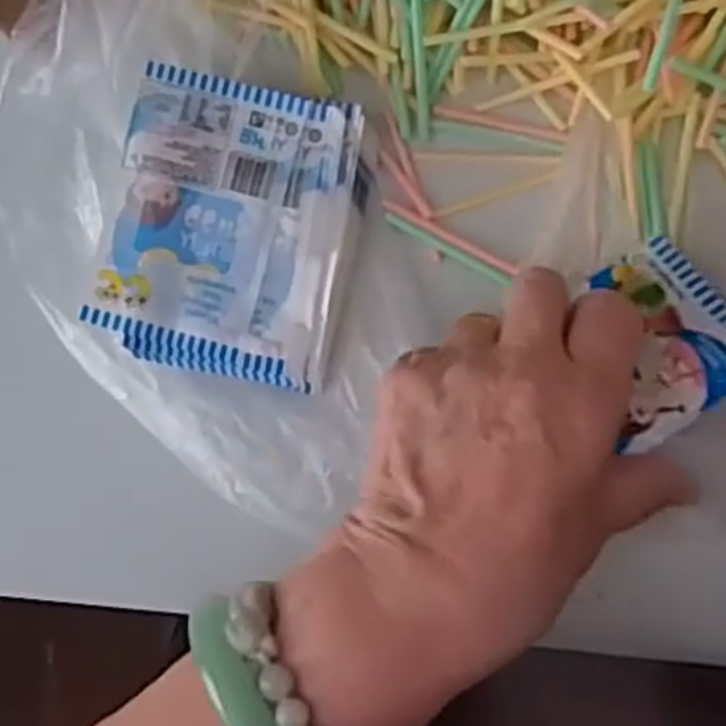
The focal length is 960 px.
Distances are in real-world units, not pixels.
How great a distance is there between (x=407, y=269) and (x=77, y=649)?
0.406 metres

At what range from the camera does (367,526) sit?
313 mm

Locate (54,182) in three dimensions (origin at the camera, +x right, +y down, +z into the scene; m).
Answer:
(-0.127, -0.075, 0.380)

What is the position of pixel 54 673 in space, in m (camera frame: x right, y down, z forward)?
(-0.200, 0.198, 0.627)

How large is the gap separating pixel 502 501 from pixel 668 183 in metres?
0.147

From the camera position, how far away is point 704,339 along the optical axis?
0.360m

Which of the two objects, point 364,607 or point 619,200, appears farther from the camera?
point 619,200

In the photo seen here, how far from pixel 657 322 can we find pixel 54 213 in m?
0.242

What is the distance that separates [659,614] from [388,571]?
0.133m

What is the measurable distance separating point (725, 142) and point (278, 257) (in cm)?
17.2

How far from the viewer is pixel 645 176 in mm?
369

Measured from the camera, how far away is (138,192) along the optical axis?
36.1 centimetres

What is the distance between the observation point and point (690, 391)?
1.171 ft

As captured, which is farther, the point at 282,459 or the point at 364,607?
the point at 282,459

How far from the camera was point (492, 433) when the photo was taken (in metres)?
0.309

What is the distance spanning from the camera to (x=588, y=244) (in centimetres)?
37.0

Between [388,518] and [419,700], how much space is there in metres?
0.052

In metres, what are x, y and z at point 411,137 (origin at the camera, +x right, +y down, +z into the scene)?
(0.019, -0.091, 0.379)

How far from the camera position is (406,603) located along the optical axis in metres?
0.296

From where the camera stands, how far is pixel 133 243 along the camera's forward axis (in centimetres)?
36.5
